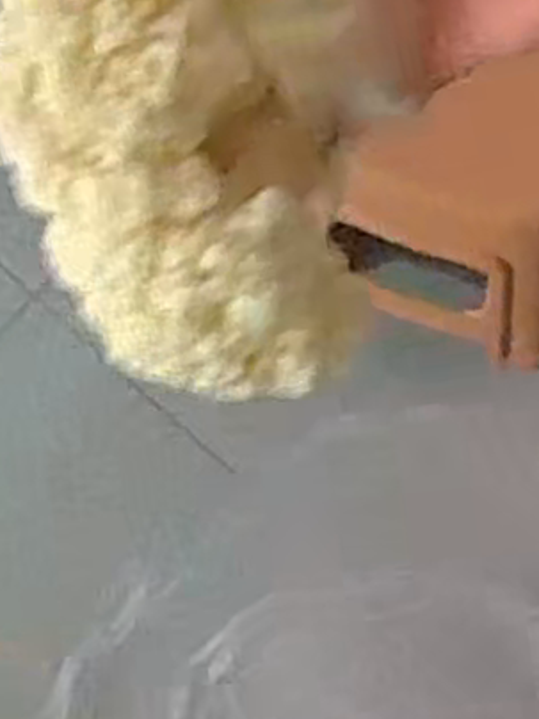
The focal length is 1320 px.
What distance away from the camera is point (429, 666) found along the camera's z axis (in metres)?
0.33

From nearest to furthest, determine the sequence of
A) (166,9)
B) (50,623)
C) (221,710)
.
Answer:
(166,9) → (221,710) → (50,623)

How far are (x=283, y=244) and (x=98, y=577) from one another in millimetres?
1152

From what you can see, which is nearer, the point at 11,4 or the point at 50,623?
the point at 11,4

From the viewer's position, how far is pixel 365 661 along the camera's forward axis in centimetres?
33.3

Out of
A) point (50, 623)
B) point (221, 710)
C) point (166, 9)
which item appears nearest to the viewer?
point (166, 9)

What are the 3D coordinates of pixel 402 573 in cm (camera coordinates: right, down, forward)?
(3.5, 5.5, 34.3)

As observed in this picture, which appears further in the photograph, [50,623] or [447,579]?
[50,623]

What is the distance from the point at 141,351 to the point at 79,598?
3.636 ft

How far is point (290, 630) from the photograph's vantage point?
33.5 centimetres

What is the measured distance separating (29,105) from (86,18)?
2.7 centimetres

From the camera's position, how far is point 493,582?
34.5 cm

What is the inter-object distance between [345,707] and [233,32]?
0.17 meters

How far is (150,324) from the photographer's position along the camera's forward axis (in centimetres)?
34.4

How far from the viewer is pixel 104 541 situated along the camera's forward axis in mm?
1432

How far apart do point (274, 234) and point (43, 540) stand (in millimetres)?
1125

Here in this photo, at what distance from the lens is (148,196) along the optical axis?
314 mm

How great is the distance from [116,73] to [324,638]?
0.15 meters

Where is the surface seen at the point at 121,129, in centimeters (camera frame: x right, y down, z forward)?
(-3.4, -5.3, 30.1)

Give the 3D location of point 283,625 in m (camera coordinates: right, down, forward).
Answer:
(0.004, 0.066, 0.335)

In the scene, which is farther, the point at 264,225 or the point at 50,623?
the point at 50,623

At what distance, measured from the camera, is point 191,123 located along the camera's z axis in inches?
12.03

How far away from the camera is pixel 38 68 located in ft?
0.99
